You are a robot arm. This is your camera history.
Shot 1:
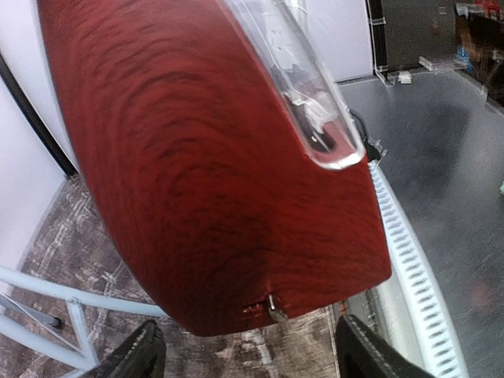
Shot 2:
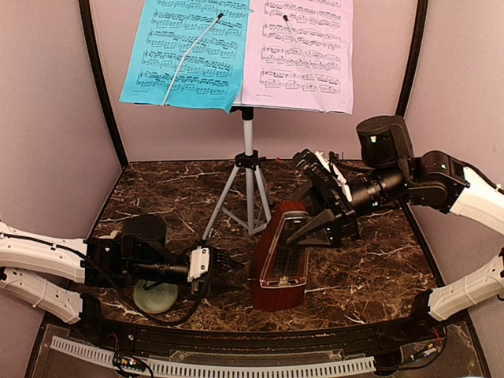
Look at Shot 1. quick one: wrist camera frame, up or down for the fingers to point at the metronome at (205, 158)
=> up
